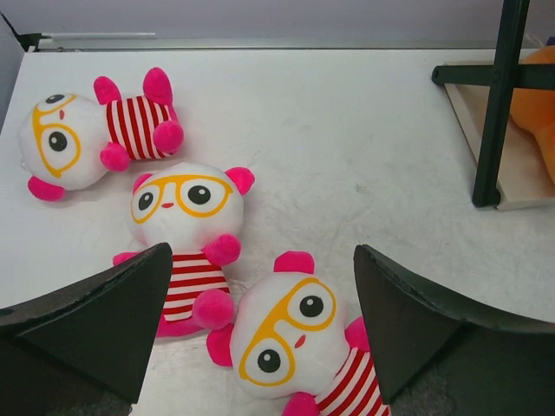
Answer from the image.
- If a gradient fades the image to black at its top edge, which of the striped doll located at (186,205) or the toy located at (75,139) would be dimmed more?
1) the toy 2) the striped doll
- 1
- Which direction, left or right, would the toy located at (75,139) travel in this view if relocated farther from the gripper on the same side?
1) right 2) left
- 2
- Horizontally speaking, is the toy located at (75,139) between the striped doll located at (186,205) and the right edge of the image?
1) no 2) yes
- 1
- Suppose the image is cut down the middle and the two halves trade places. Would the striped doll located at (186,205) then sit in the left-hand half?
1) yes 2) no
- 2
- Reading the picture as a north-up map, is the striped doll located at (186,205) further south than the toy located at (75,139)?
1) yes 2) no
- 1
